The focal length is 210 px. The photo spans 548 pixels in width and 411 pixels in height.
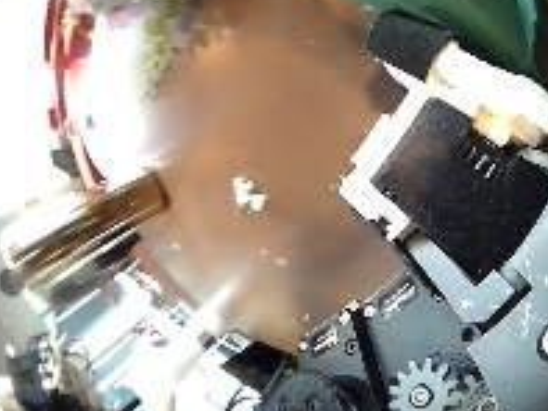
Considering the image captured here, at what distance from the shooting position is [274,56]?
0.501ft

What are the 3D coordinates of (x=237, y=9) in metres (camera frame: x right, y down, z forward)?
(-0.037, -0.180, 0.143)

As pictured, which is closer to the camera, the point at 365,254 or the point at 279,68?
the point at 279,68

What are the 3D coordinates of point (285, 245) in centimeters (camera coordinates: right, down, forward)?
(1.3, 5.0, 25.7)

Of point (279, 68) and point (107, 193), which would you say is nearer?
point (279, 68)

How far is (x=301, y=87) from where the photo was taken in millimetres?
155

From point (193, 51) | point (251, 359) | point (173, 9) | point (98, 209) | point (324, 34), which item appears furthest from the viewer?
point (251, 359)

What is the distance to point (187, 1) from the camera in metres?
0.15

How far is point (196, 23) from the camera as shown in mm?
169

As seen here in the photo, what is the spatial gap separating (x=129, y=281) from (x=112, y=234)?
5.47m

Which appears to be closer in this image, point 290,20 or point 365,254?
point 290,20

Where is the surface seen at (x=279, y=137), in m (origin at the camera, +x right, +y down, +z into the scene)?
(0.005, -0.064, 0.190)

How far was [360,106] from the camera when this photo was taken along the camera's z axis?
0.459ft

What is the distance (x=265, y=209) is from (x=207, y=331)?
0.48 meters

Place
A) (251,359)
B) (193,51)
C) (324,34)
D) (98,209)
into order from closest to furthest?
(324,34), (193,51), (98,209), (251,359)

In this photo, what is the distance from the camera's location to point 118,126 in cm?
36.8

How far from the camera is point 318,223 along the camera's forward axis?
8.47 inches

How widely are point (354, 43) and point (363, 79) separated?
0.093ft

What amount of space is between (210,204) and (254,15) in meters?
0.24

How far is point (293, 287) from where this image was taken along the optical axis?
292mm

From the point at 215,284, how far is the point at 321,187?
1.136ft

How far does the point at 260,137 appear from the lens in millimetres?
201

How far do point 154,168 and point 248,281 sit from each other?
259 millimetres
